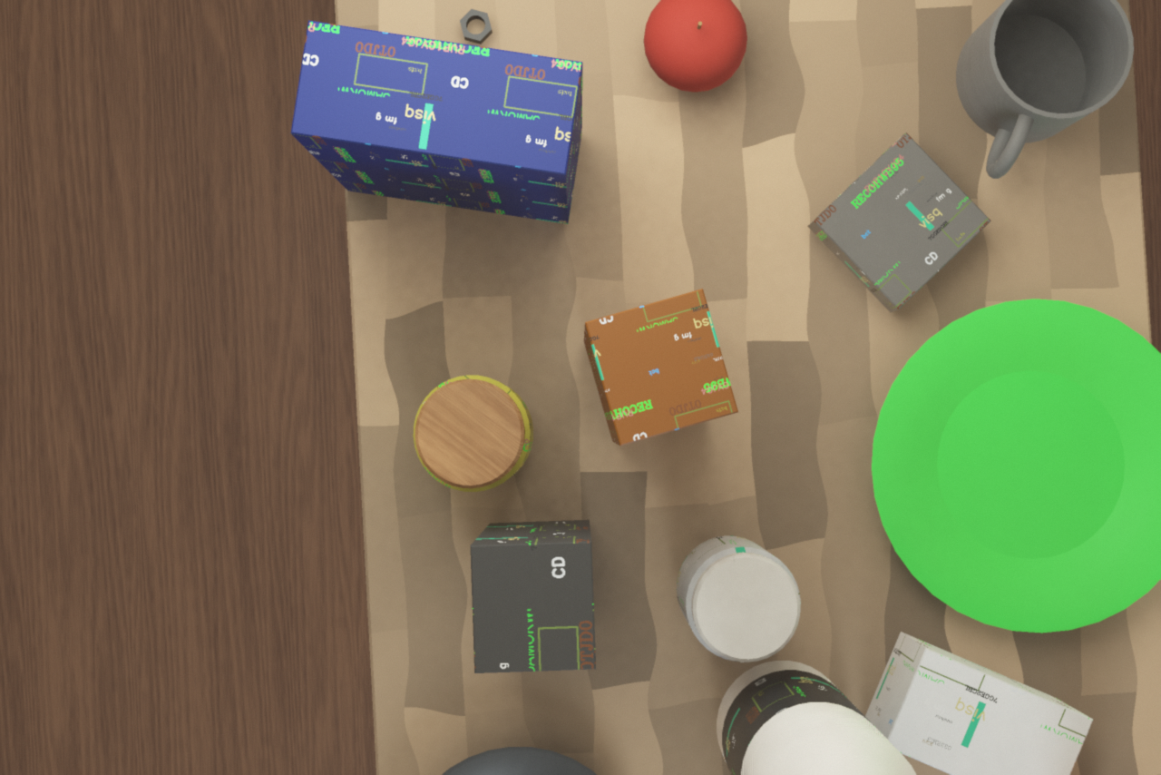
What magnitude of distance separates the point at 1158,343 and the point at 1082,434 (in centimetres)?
70.9

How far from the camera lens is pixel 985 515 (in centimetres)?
103.7

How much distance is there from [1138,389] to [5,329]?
3.880 feet

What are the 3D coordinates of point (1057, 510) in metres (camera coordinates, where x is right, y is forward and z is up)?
(0.317, 1.038, -0.082)

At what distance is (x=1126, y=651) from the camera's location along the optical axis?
1.04m

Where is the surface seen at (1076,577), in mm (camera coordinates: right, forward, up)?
(327, 1030, -125)

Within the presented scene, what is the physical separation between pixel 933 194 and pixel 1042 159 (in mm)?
89

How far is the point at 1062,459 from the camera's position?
103.8cm

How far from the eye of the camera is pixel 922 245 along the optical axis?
1.02 meters

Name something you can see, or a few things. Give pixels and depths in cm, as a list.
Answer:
- jar (473,433): 94.2 cm

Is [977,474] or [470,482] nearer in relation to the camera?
[470,482]

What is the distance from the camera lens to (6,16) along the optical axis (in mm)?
1688

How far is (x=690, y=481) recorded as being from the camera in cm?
104.2

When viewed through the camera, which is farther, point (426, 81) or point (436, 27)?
point (436, 27)

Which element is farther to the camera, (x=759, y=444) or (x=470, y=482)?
(x=759, y=444)

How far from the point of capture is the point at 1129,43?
3.158 feet

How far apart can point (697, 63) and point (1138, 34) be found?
2.929 feet

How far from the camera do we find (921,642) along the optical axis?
101.4 cm
